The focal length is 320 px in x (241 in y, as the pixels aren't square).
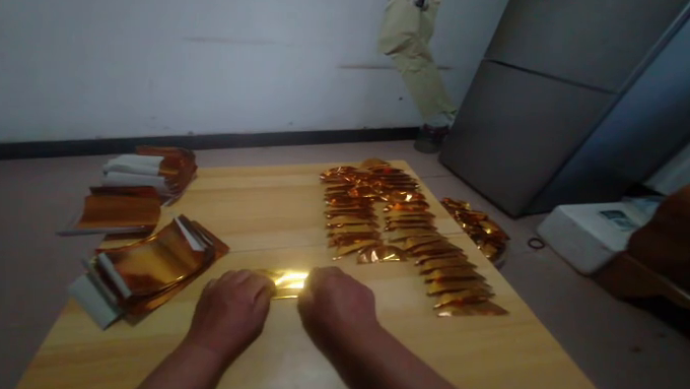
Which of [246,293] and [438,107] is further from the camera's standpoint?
[438,107]

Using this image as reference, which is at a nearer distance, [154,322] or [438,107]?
[154,322]

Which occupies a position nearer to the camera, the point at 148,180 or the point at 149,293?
the point at 149,293

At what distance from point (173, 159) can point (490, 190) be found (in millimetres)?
1364

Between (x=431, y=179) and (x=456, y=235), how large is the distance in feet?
3.508

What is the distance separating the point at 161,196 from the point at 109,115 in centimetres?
122.7

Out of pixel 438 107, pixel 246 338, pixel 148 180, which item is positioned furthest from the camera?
pixel 438 107

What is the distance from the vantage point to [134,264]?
445 millimetres

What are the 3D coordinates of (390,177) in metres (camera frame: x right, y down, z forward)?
(0.098, -0.051, 0.697)

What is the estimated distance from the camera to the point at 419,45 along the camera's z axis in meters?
1.471

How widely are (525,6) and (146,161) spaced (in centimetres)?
141.8

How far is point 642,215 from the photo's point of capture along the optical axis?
122.2 centimetres

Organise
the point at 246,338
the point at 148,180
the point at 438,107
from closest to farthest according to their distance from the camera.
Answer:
the point at 246,338
the point at 148,180
the point at 438,107

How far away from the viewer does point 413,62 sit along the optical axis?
1551 millimetres

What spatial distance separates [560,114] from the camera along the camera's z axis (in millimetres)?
1125

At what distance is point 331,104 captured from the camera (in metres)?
1.683

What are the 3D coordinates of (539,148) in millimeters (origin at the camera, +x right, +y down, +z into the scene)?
(737, -234, 1235)

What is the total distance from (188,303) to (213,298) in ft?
0.209

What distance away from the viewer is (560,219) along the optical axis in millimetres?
1221

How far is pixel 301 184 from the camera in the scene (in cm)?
67.1

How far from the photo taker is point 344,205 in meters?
0.624

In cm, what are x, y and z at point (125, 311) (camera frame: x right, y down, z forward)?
(-26.0, 18.2, 39.1)

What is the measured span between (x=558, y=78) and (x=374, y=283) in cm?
115.6
